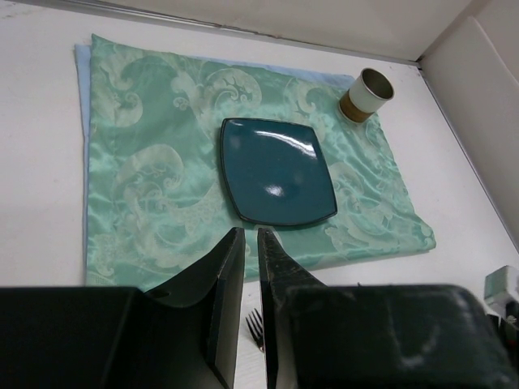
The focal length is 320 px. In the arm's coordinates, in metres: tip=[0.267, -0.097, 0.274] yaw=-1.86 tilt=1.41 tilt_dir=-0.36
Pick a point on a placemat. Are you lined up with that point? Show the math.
Placemat: at (160, 210)
Where the gripper would land if it went straight down: (171, 315)
Offset right in the image ≈ -0.030 m
Offset up in the image ≈ 0.126 m
Image right, in the arm's axes = (cos(yaw), sin(yaw)) = (cos(-1.86), sin(-1.86)) = (-0.285, -0.958)
Image up, in the arm's axes = (-sin(yaw), cos(yaw)) = (0.958, -0.285)
Move = offset right * image right + offset up * image up = -0.030 * (-0.285, -0.958) + 0.126 * (0.958, -0.285) = (0.129, -0.007) m
New position = tip + move = (0.267, -0.097) + (0.129, -0.007) = (0.396, -0.104) m
Distance to move = sqrt(0.129^2 + (-0.007)^2) = 0.129 m
Lined up (within 0.02 m)? 0.129 >= 0.02, so no
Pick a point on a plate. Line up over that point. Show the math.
Plate: at (276, 174)
Where the gripper would land if it went straight down: (171, 315)
Offset right in the image ≈ 0.129 m
Offset up in the image ≈ 0.208 m
Image right, in the arm's axes = (cos(yaw), sin(yaw)) = (cos(-1.86), sin(-1.86)) = (-0.285, -0.958)
Image up, in the arm's axes = (-sin(yaw), cos(yaw)) = (0.958, -0.285)
Move = offset right * image right + offset up * image up = 0.129 * (-0.285, -0.958) + 0.208 * (0.958, -0.285) = (0.162, -0.183) m
New position = tip + move = (0.267, -0.097) + (0.162, -0.183) = (0.429, -0.280) m
Distance to move = sqrt(0.162^2 + (-0.183)^2) = 0.244 m
Lined up already (within 0.02 m)? 0.244 >= 0.02, so no
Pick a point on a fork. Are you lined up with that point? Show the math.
Fork: at (255, 322)
Where the gripper would land if it went straight down: (171, 315)
Offset right in the image ≈ 0.104 m
Offset up in the image ≈ -0.002 m
Image right, in the arm's axes = (cos(yaw), sin(yaw)) = (cos(-1.86), sin(-1.86)) = (-0.285, -0.958)
Image up, in the arm's axes = (-sin(yaw), cos(yaw)) = (0.958, -0.285)
Move = offset right * image right + offset up * image up = 0.104 * (-0.285, -0.958) + (-0.002) * (0.958, -0.285) = (-0.032, -0.099) m
New position = tip + move = (0.267, -0.097) + (-0.032, -0.099) = (0.235, -0.196) m
Distance to move = sqrt((-0.032)^2 + (-0.099)^2) = 0.104 m
Lined up (within 0.02 m)? 0.104 >= 0.02, so no
